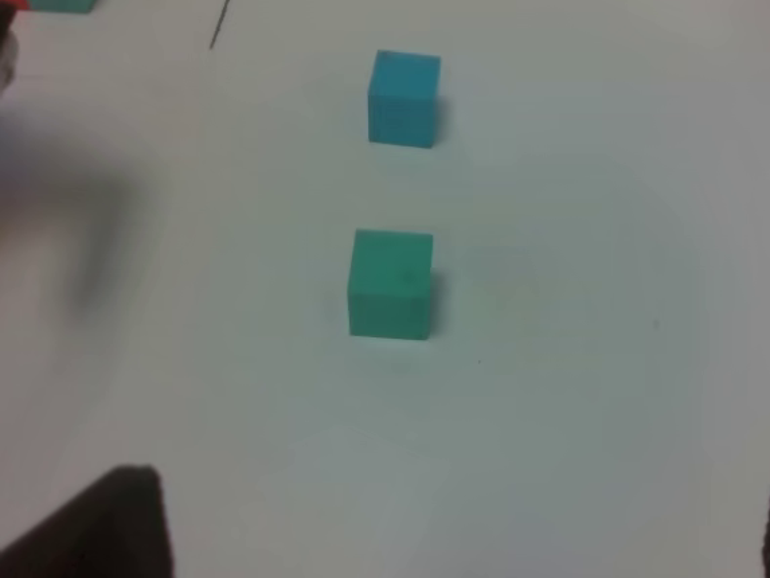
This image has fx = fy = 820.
The z-distance from the camera to the blue cube seen at x=405, y=81 is forty-nine centimetres.
Measured across, the teal-green cube seen at x=390, y=295 comes to four centimetres.
A grasp on the blue cube seen at x=405, y=81 requires a jaw opening of about four centimetres.
